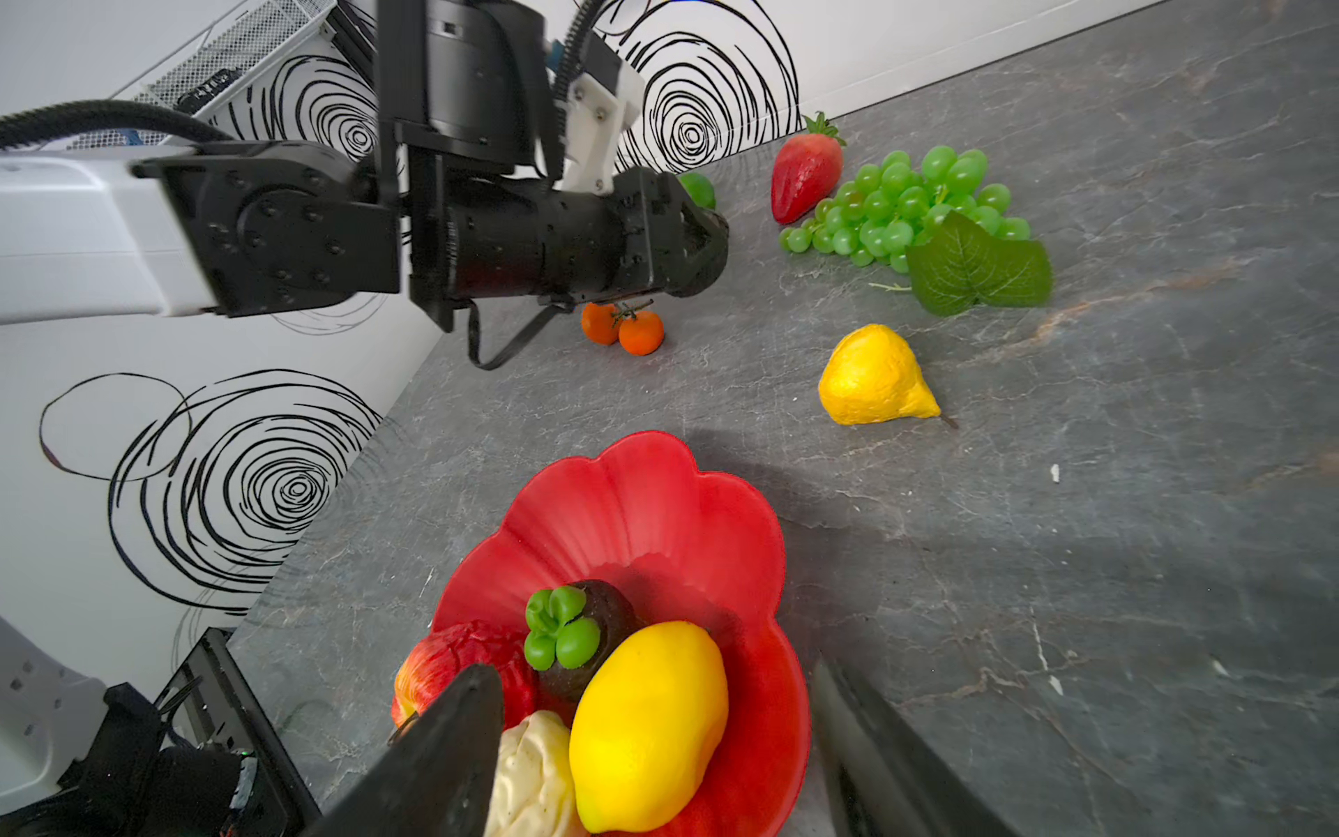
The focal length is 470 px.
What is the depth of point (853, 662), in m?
0.22
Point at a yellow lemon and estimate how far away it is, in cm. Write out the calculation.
Position in the image: (872, 388)
Opposite edges: (846, 336), (888, 420)
Size in the image = √((888 − 846)² + (420 − 336)²) = 94 px
True size ≈ 4.9 cm
Depth = focal length × true size ÷ size in the image = 470 × 4.9 ÷ 94 = 24.5 cm
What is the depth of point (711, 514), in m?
0.27
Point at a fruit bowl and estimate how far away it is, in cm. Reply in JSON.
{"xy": [625, 518], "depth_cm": 32.6}
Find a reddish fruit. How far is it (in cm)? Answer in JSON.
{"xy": [806, 172], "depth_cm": 40.8}
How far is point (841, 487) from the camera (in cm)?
27.5
